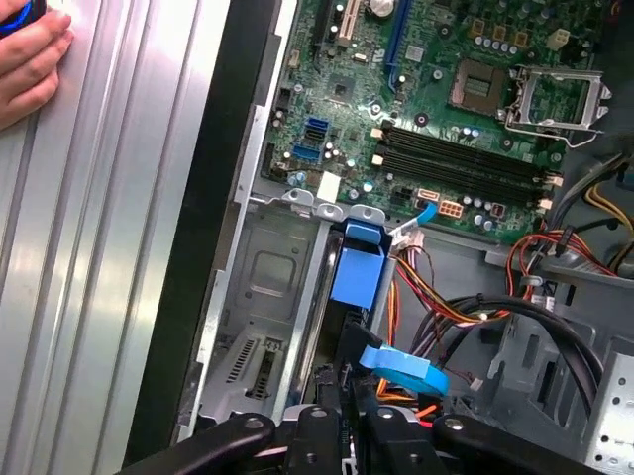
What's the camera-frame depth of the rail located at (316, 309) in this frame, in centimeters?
About 20.1 centimeters.

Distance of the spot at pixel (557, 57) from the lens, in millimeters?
About 329 millimeters.

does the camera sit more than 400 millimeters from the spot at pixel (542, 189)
No.

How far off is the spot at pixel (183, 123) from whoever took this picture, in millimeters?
About 346 millimeters.

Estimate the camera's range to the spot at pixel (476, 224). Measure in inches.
About 13.0 inches.

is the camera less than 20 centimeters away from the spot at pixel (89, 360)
No.

